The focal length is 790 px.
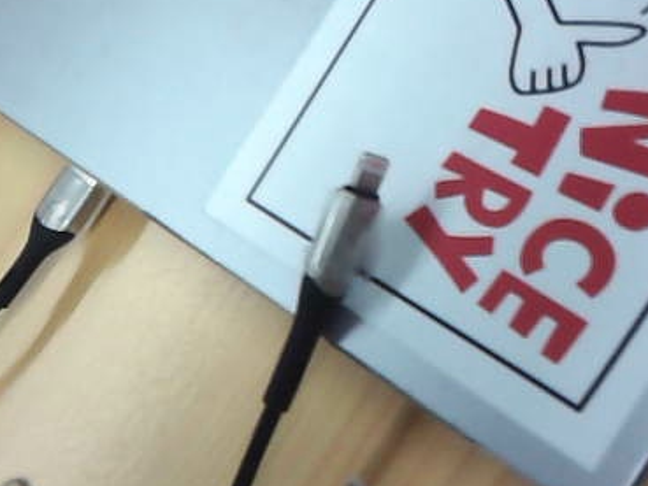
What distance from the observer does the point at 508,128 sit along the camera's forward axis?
0.483 feet

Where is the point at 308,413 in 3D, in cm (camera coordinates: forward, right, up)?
(17.0, -0.3, -3.6)

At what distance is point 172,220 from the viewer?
0.17 m

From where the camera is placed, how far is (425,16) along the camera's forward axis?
0.16 meters

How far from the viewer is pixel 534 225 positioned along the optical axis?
141 mm

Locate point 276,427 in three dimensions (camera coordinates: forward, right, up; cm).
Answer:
(17.2, -1.0, -3.9)

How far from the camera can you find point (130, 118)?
18.7 cm

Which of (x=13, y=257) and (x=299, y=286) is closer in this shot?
(x=299, y=286)

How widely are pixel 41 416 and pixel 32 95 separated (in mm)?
83

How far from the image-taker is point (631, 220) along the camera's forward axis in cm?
13.4

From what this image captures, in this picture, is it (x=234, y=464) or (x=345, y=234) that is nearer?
(x=345, y=234)

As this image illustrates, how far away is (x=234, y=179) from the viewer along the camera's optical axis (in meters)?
0.17

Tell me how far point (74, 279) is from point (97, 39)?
6.4cm

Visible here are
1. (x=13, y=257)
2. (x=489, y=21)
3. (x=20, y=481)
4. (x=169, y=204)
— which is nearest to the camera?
(x=489, y=21)

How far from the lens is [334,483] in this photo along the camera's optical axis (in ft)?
0.54

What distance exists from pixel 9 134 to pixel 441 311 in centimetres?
15.5

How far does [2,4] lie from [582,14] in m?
0.16

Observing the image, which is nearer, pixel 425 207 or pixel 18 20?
pixel 425 207

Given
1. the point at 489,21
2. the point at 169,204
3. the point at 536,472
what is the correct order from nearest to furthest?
the point at 536,472 → the point at 489,21 → the point at 169,204

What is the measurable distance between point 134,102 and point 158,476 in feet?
0.29

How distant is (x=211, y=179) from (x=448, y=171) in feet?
0.17

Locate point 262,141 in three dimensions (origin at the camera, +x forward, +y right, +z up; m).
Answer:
(0.169, -0.013, 0.022)

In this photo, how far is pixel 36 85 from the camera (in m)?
0.20
